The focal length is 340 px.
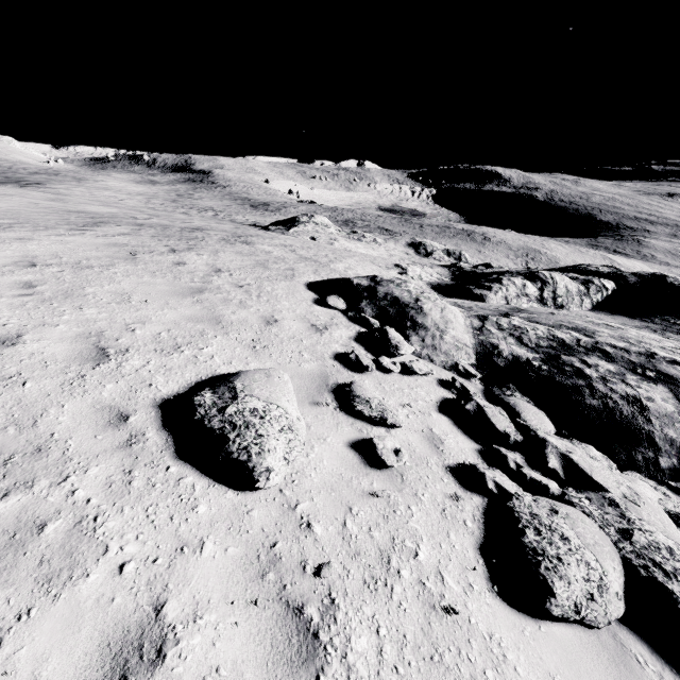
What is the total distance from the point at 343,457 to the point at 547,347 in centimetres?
785

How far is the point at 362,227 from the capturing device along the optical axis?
51.7 metres

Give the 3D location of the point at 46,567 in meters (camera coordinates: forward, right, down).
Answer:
(2.37, -2.05, 1.59)

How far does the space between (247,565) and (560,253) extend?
5831 centimetres

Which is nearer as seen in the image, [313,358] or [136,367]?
[136,367]

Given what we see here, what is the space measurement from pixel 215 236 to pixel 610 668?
704 inches

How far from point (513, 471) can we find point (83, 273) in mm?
8979

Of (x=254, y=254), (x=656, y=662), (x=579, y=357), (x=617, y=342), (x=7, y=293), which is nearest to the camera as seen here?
(x=656, y=662)

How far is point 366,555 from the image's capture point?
10.5ft

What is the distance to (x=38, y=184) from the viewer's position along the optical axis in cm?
4847

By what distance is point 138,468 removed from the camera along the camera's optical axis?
10.7 ft

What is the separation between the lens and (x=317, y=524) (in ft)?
10.9

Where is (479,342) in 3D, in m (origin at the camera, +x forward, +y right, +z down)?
(9.24, 3.80, 0.07)

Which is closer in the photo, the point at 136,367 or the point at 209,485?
the point at 209,485

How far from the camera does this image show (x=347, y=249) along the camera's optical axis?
27.8 metres

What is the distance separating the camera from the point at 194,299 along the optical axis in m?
7.39

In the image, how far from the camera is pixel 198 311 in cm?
679

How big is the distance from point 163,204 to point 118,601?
58.0 meters

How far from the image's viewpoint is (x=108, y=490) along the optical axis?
299cm

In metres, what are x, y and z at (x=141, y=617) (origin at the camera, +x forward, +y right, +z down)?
(2.28, -1.33, 1.86)

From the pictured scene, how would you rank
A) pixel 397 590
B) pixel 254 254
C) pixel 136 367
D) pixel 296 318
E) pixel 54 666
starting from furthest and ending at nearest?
pixel 254 254
pixel 296 318
pixel 136 367
pixel 397 590
pixel 54 666

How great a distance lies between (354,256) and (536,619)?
2210 cm
